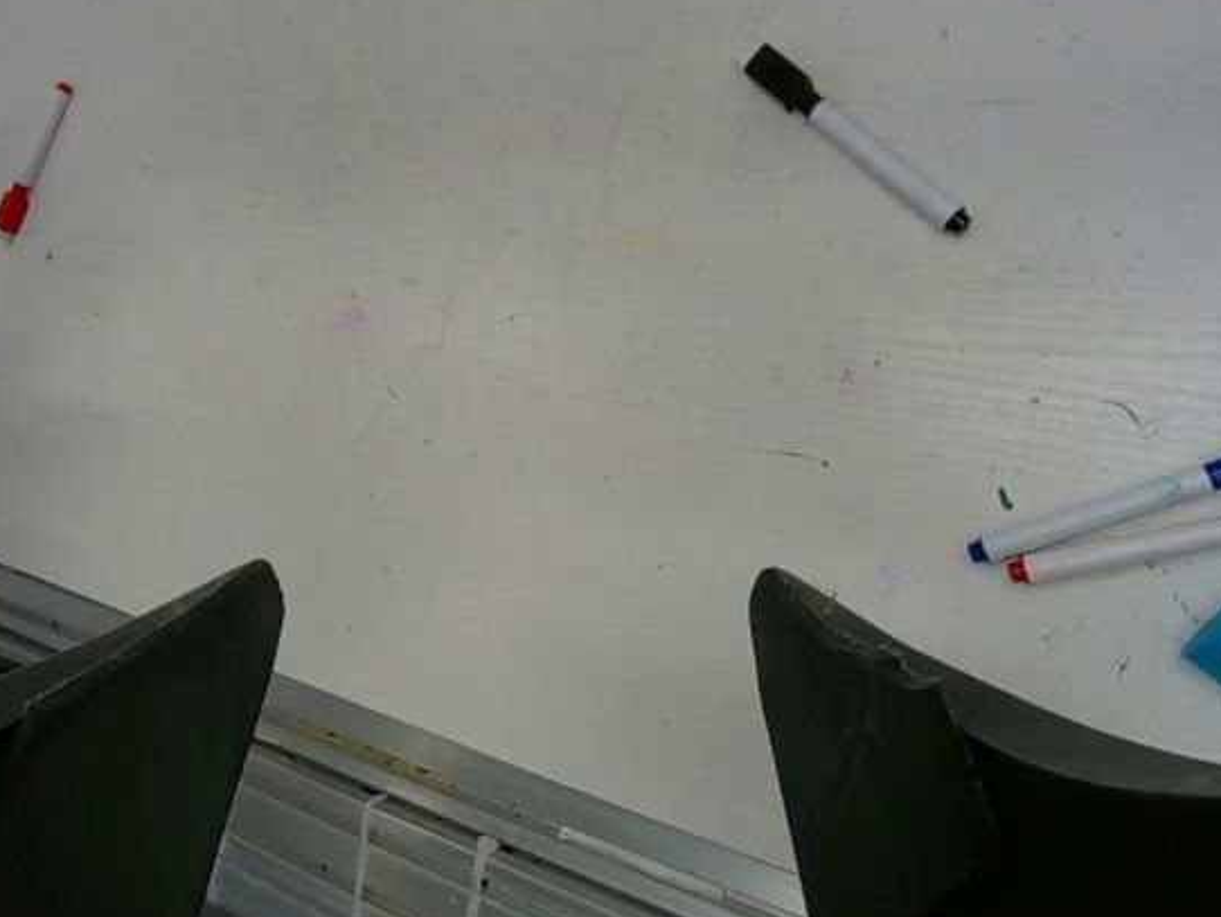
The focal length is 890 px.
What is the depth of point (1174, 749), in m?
0.274
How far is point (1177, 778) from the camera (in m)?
0.065
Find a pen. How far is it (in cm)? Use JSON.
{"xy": [771, 70], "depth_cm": 33.2}
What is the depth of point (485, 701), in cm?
40.0
